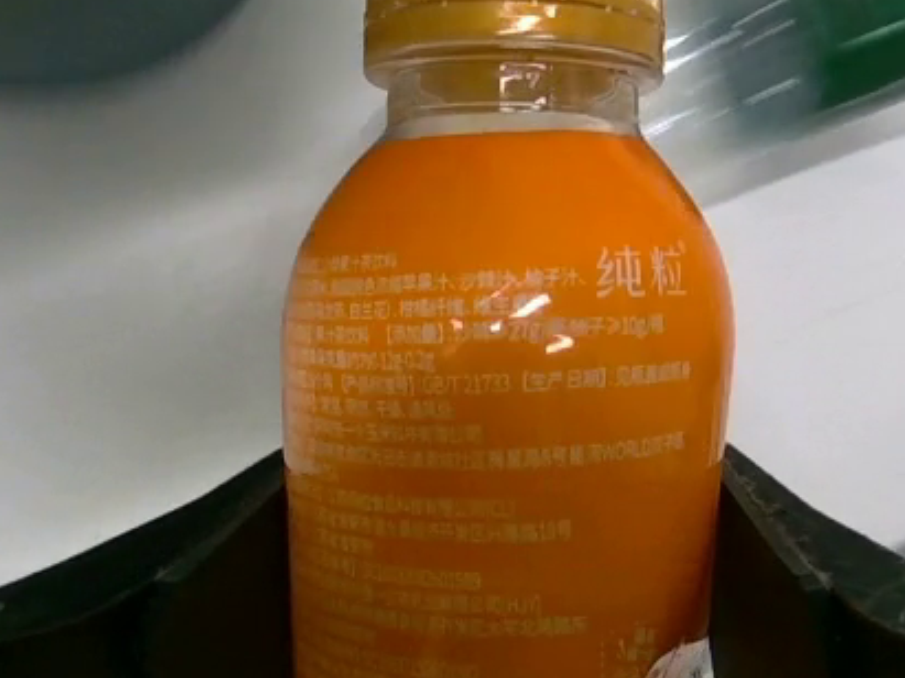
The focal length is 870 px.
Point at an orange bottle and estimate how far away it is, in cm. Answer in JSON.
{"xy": [507, 417], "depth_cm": 9.6}
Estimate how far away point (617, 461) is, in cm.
10.0
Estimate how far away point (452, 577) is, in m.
0.099
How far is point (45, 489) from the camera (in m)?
0.260
